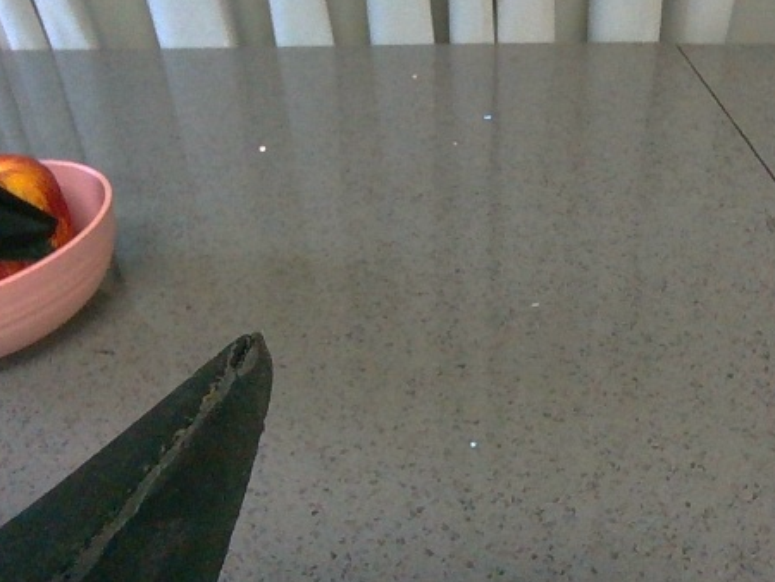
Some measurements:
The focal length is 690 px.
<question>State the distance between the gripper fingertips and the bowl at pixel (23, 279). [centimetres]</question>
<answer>27.9 cm</answer>
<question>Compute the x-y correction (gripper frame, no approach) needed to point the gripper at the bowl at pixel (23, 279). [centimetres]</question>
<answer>20.2 cm to the left, 10.9 cm down</answer>
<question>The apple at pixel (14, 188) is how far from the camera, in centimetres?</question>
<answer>34.5 cm</answer>
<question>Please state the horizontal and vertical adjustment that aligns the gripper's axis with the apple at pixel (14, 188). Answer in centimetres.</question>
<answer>24.0 cm to the left, 10.0 cm down</answer>
